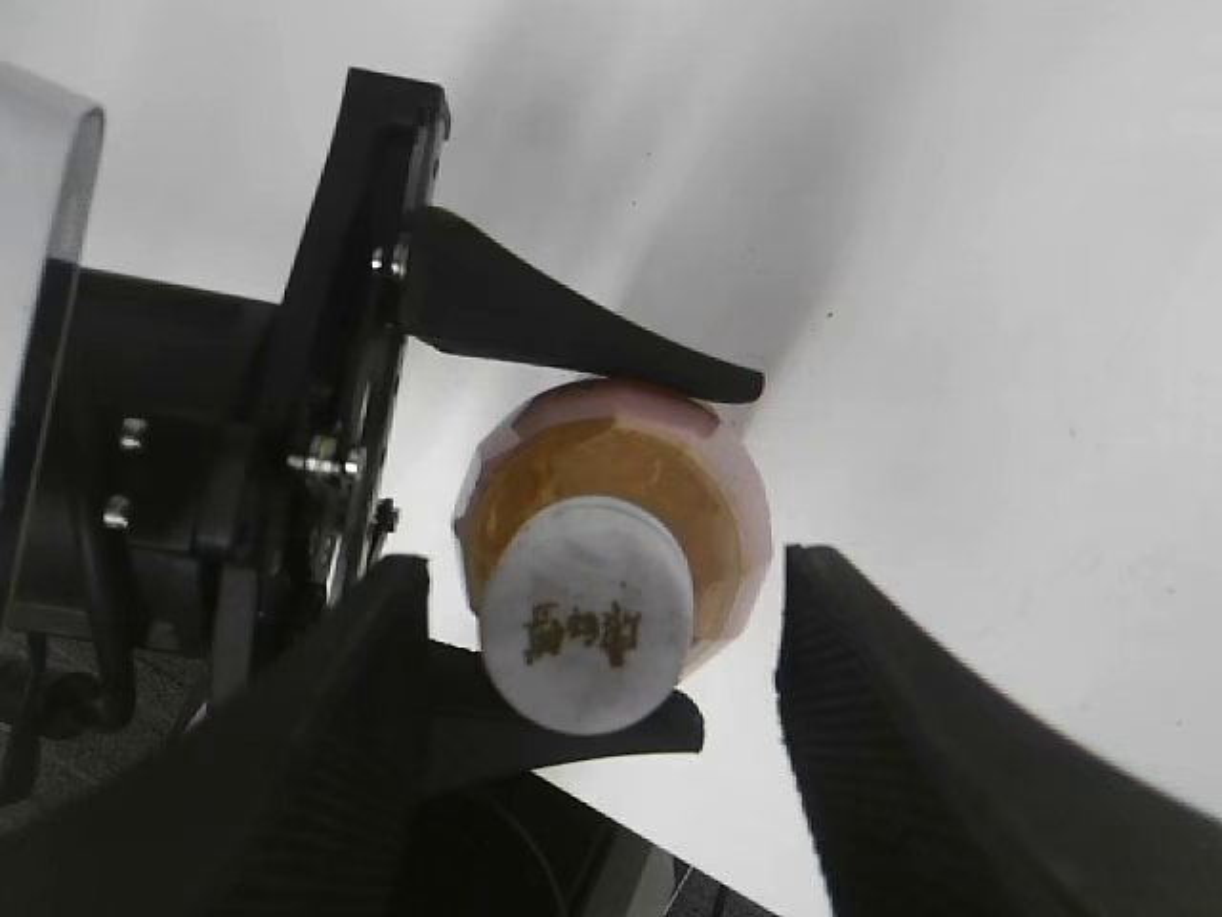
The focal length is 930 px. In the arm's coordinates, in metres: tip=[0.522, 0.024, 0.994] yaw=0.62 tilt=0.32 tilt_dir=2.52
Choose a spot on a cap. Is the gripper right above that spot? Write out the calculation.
Cap: at (583, 616)
Spot straight below the gripper: (610, 606)
Gap right in the image ≈ -0.004 m
Gap up in the image ≈ -0.002 m
Image right, in the arm's axes = (cos(yaw), sin(yaw)) = (cos(0.62), sin(0.62)) = (0.814, 0.581)
Image up, in the arm's axes = (-sin(yaw), cos(yaw)) = (-0.581, 0.814)
Move = gap right × image right + gap up × image up = -0.004 × (0.814, 0.581) + (-0.002) × (-0.581, 0.814) = (-0.002, -0.004) m
Goal = tip + move = (0.522, 0.024) + (-0.002, -0.004) = (0.520, 0.020) m
Distance to move = √((-0.002)² + (-0.004)²) = 0.004 m
Lined up (within 0.02 m)? 0.004 < 0.02, so yes
